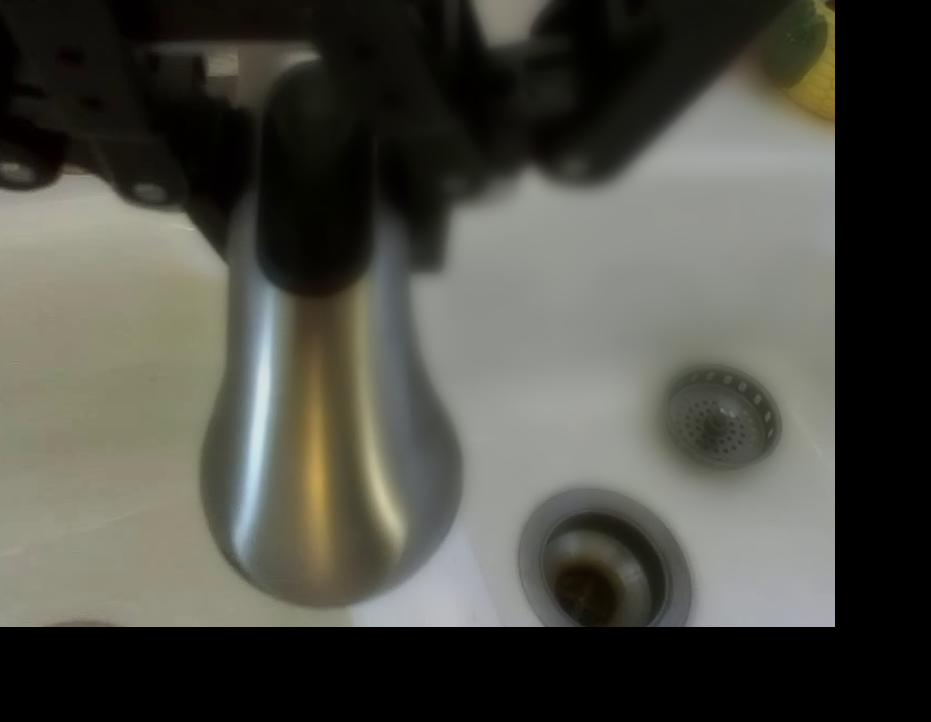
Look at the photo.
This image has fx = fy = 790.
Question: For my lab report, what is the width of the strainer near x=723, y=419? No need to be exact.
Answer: Just about 8 cm.

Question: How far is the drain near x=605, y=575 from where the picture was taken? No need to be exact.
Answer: Somewhere near 50 cm.

